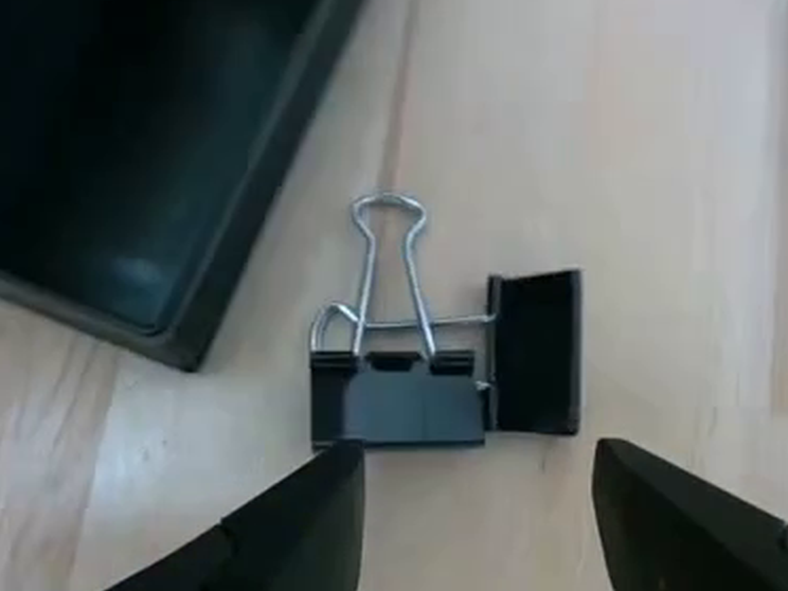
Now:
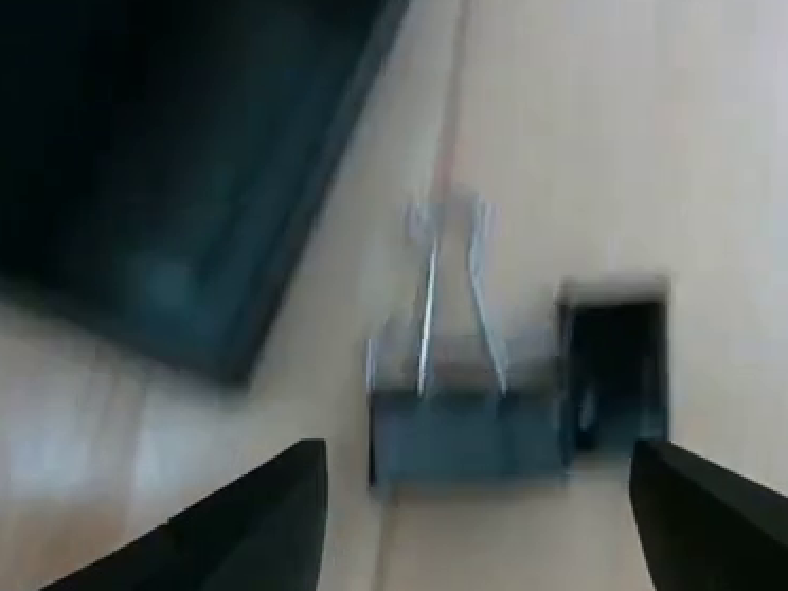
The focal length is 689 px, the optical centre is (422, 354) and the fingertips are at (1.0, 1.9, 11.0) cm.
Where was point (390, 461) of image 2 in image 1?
[326, 427]
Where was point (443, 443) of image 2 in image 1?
[374, 409]
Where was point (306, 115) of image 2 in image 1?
[261, 121]
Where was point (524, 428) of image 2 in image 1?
[447, 393]
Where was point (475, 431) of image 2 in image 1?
[405, 394]
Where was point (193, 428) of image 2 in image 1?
[154, 412]
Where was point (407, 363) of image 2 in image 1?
[347, 337]
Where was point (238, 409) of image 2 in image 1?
[194, 393]
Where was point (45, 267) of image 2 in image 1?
[33, 265]
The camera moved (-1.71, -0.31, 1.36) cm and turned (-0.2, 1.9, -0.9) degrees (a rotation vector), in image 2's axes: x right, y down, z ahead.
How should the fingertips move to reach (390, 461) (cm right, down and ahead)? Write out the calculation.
Same point in image 1: (326, 427)
Lens distortion: small
Without the rotation = (326, 427) rotated by (0.2, -1.9, 0.9) degrees = (302, 423)
Parallax in x = 302 - 390 = -88 px
Pixels from centre = 302 - 422 = -120 px
Depth = (focal length * move right - pixels from centre * move ahead) / parallax = (689 * (-1.71) - (-120) * 1.36) / (-88) = (-1178.19 - (-163.2)) / (-88) = -1014.99 / (-88) = 11.5 cm
Right of the camera = (x - centre x) * depth / focal length = (390 - 422) * 11.5 / 689 = -0.5 cm
Down from the camera = (y - centre y) * depth / focal length = (461 - 354) * 11.5 / 689 = 1.8 cm
Offset = (right, down, depth) - fingertips = (-0.5, 1.8, 11.5) - (1.0, 1.9, 11.0) = (-1.5, -0.1, 0.5) cm
Is that point where the fingertips would close? maybe
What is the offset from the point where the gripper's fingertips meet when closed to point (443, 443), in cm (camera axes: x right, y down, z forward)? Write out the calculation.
Same point in image 1: (374, 409)
Lens distortion: small
Without the rotation = (374, 409) rotated by (0.2, -1.9, 0.9) degrees = (350, 406)
Parallax in x = 350 - 443 = -93 px
Pixels from centre = 350 - 422 = -72 px
Depth = (focal length * move right - pixels from centre * move ahead) / parallax = (689 * (-1.71) - (-72) * 1.36) / (-93) = (-1178.19 - (-97.92)) / (-93) = -1080.27 / (-93) = 11.6 cm
Right of the camera = (x - centre x) * depth / focal length = (443 - 422) * 11.6 / 689 = 0.4 cm
Down from the camera = (y - centre y) * depth / focal length = (443 - 354) * 11.6 / 689 = 1.5 cm
Offset = (right, down, depth) - fingertips = (0.4, 1.5, 11.6) - (1.0, 1.9, 11.0) = (-0.6, -0.4, 0.6) cm
Is that point where the fingertips would close? maybe
